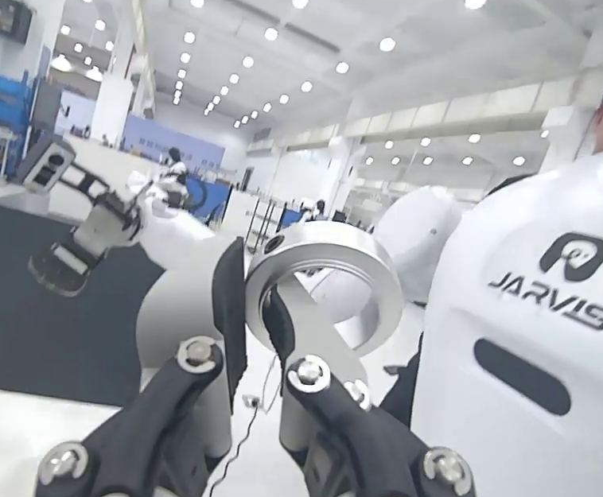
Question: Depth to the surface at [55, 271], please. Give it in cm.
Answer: 37.6cm

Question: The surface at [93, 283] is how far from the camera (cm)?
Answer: 109.3cm

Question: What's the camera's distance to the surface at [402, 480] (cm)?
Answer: 6.7cm

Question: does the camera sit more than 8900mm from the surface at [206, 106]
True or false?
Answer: false

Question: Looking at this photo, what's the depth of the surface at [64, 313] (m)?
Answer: 1.084m

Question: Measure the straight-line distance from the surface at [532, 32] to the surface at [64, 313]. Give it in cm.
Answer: 650.7cm

